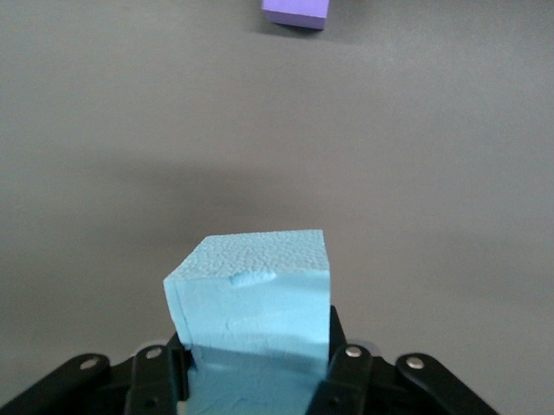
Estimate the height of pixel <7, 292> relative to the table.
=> 0 mm
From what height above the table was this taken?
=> 415 mm
